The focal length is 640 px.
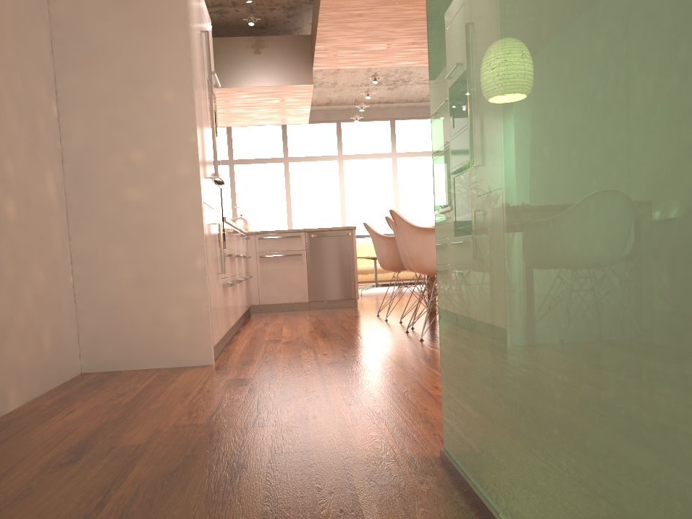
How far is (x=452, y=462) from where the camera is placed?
1565 mm

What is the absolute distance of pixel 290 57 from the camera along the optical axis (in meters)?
7.75

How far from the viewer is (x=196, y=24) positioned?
3.81 meters

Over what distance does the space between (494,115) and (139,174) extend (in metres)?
2.69

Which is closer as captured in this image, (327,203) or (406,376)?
(406,376)

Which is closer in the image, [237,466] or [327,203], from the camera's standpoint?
[237,466]

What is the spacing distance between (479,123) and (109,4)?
9.40ft

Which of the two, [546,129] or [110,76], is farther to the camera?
[110,76]

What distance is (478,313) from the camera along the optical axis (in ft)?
4.35

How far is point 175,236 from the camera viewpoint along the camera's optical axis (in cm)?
349

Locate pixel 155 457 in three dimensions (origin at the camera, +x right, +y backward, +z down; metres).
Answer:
(-0.56, -1.81, 0.58)

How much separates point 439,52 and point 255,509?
1.14 meters

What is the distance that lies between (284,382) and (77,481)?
1.32 m

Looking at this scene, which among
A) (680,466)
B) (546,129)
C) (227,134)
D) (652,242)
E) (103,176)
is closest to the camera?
(680,466)

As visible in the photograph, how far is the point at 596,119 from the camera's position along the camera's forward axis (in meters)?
0.80

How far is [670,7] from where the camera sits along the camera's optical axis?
25.5 inches

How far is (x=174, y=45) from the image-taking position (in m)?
3.49

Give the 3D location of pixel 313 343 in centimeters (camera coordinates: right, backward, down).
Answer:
(-21, -421, 56)

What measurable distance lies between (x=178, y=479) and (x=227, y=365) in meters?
1.87

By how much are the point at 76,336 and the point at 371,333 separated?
6.69ft

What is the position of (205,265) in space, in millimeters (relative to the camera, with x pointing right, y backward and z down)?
(-769, -3503, 33)

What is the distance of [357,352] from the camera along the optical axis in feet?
12.2

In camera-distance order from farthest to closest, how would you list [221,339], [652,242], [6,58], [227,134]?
[227,134] > [221,339] > [6,58] > [652,242]
